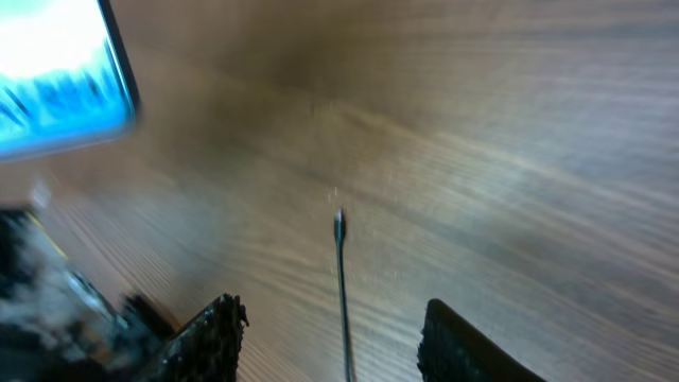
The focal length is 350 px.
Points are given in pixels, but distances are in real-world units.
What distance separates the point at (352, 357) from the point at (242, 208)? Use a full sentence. As the crow flies, the point at (352, 357) to the point at (242, 208) is 21.5 centimeters.
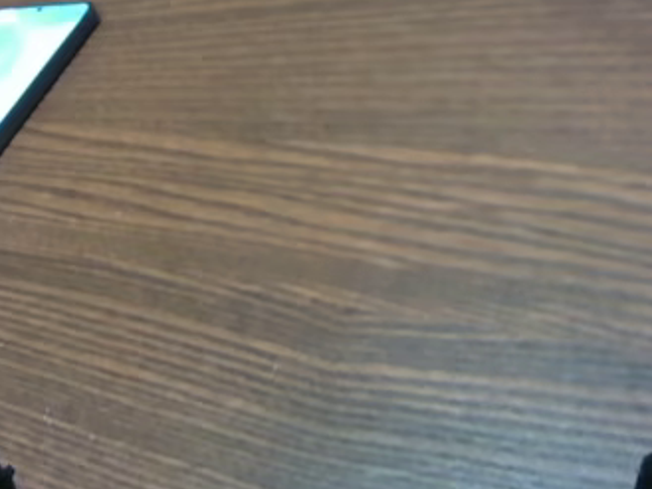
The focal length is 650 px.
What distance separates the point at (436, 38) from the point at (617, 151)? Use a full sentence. As the crow flies, the point at (436, 38) to the point at (617, 151) is 10.0 centimeters.
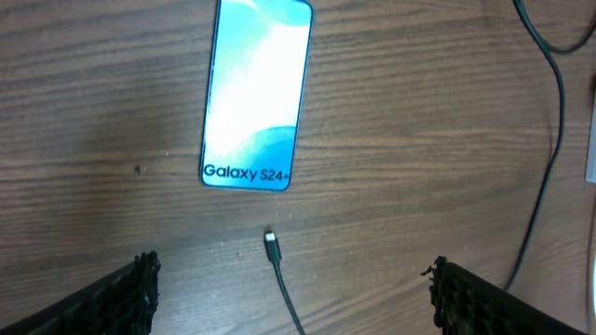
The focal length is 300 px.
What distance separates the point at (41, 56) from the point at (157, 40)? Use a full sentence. As the crow flies, the point at (41, 56) to the point at (157, 40) is 7.3 centimeters.
